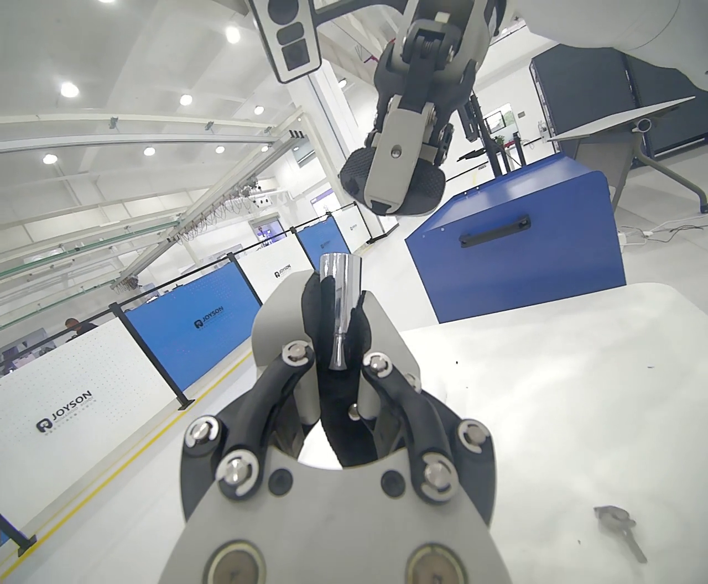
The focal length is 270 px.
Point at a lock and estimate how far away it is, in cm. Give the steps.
Position in the image: (339, 310)
Edges: (340, 253), (340, 370)
Span in the image = 370 - 253 = 117 px
True span ≈ 5.1 cm
Distance = focal length * true span / span in the image = 270 * 5.1 / 117 = 11.8 cm
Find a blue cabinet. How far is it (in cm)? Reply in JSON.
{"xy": [514, 242], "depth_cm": 56.1}
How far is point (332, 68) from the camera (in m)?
5.057
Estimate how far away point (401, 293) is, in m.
2.758
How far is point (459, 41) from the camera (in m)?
0.113
